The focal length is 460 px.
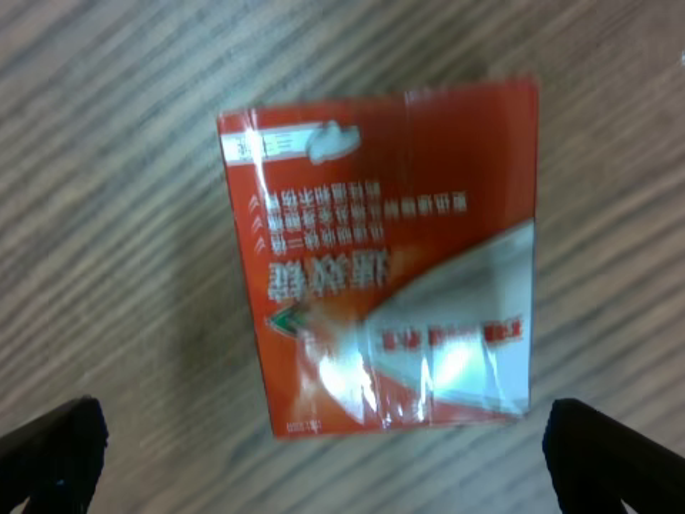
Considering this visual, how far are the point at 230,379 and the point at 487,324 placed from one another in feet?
0.28

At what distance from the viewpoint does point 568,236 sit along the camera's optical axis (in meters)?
0.14

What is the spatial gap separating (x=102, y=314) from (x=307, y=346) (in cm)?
7.3

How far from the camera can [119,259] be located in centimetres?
13.9

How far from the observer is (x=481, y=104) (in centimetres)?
10.3

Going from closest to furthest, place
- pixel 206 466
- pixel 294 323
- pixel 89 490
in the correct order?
pixel 89 490 < pixel 294 323 < pixel 206 466

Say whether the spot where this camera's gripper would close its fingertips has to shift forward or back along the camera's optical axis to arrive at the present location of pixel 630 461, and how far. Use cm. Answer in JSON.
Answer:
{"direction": "back", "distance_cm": 2.4}

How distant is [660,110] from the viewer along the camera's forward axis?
13.3 cm

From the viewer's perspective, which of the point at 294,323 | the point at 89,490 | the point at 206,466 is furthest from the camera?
the point at 206,466

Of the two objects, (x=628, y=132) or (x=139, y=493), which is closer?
(x=628, y=132)

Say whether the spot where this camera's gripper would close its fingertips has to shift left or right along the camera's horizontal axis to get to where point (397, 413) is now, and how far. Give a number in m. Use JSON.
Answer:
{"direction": "right", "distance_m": 0.020}

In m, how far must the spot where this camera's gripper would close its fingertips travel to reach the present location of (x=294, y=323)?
0.03

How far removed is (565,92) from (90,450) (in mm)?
146

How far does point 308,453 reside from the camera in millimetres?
161

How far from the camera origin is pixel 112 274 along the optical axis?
0.14 metres

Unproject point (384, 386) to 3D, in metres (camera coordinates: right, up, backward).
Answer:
(0.011, -0.034, -0.122)

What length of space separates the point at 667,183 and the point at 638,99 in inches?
1.05

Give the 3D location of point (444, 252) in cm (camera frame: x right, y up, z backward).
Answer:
(2.4, 0.1, -11.2)

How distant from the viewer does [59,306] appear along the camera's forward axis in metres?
0.14

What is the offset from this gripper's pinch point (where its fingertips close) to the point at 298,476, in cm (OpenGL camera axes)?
(-1.0, -4.3, -6.9)

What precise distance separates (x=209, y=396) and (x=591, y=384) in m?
0.13

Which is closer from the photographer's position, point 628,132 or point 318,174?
point 318,174

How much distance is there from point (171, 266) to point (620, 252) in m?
0.14

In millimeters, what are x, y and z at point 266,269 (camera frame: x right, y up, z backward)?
(-18, -3, -110)

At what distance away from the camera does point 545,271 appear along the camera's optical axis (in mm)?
145

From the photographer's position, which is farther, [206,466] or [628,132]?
[206,466]

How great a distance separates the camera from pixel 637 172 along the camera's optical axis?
0.452 feet
